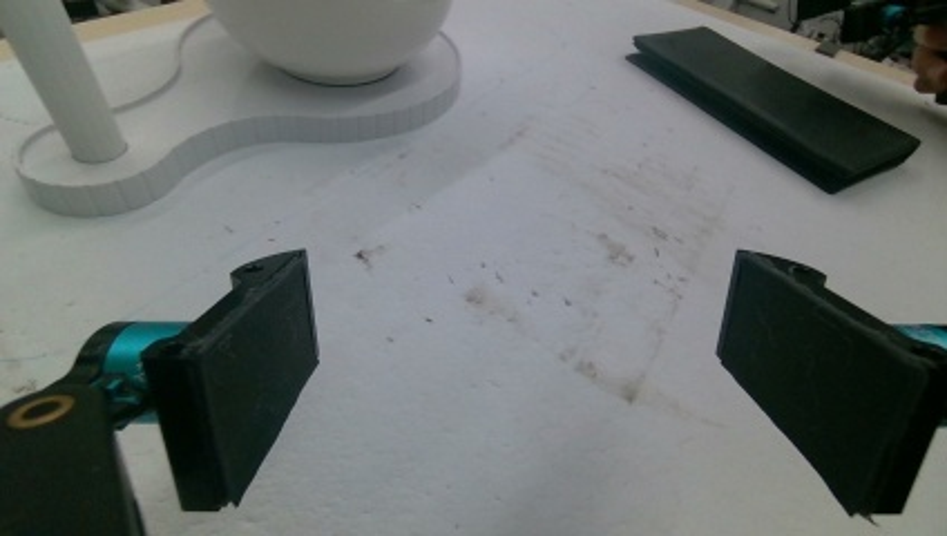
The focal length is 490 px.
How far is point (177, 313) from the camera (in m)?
0.173
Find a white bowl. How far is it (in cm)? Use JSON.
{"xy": [336, 41], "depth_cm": 23.0}
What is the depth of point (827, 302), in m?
0.077
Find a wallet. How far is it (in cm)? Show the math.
Location: (834, 141)
Opposite edges: (634, 40), (881, 170)
Span in the image = √((881 − 634)² + (170 − 40)²) = 279 px
Physical span ≈ 18.9 cm
Distance = focal length × physical span ÷ span in the image = 490 × 18.9 ÷ 279 = 33.2 cm
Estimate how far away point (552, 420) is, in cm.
16.5
